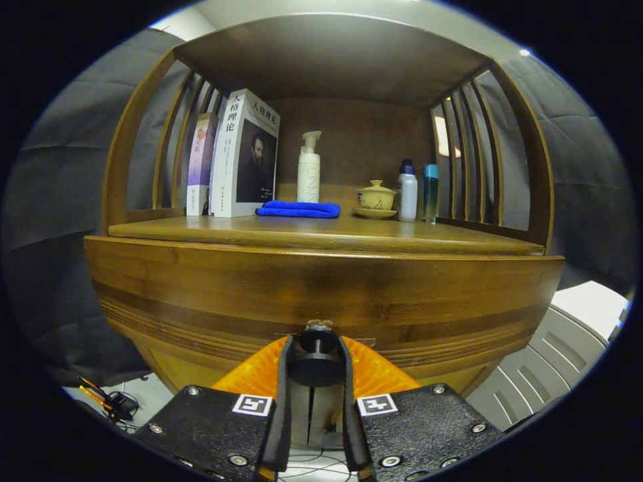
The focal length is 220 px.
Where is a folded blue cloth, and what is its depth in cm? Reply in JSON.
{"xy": [297, 209], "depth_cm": 36.4}
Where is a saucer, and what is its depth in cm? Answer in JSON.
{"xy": [376, 214], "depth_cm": 38.0}
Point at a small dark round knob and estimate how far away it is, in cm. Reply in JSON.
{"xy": [316, 361], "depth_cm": 11.6}
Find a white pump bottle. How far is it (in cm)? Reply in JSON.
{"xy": [309, 169], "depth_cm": 38.8}
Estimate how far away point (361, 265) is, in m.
0.15
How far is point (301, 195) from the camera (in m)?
0.40
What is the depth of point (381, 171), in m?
0.48
